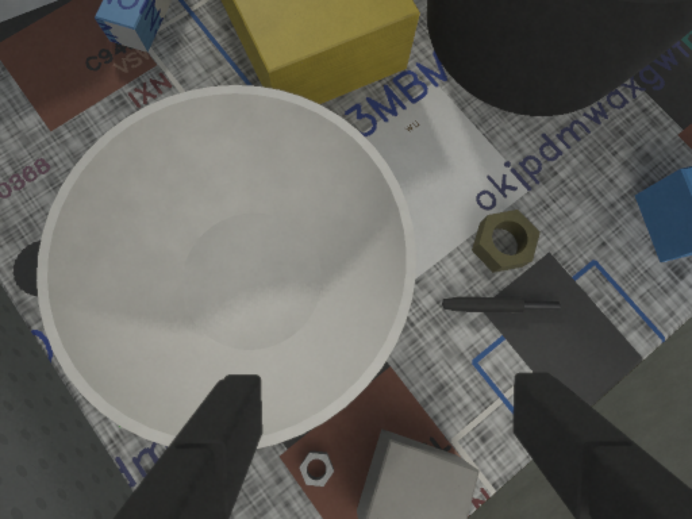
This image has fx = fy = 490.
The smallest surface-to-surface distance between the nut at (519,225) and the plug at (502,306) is 1.2 cm.
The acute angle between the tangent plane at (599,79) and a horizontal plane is 84°.
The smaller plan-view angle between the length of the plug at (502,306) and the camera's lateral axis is 1°.
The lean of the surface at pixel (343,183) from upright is 32°.
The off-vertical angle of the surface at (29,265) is 90°.
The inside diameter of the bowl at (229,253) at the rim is 13.0 cm.
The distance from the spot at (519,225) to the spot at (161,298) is 16.8 cm.
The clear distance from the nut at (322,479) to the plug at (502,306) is 8.4 cm.
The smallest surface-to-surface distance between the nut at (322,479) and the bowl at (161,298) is 3.0 cm.
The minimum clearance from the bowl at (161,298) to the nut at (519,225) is 4.8 cm.
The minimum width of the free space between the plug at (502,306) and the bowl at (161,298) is 3.8 cm.
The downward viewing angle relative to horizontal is 77°.
